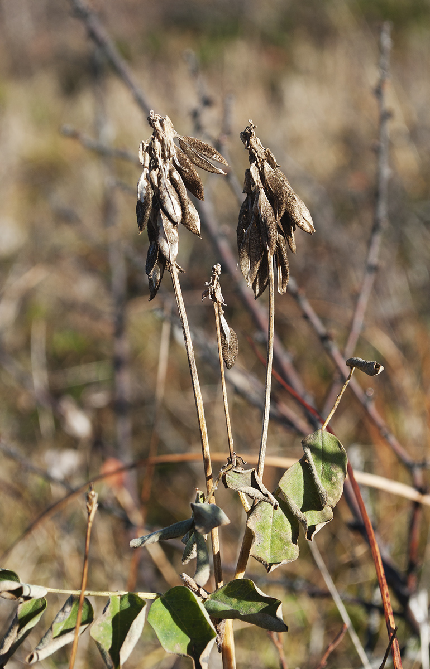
**Distance, the plant stem at 200,417 to the green leaf at 246,605?**
Approx. 5.4 centimetres

**Let me know the length of the brown seed pod at 185,203.**
Approx. 2.3 centimetres

**Depth of the green leaf at 246,605 from the viewer?**
Approx. 18.5 centimetres

**What is the depth value of the brown seed pod at 185,203?**
Approx. 18.9 centimetres

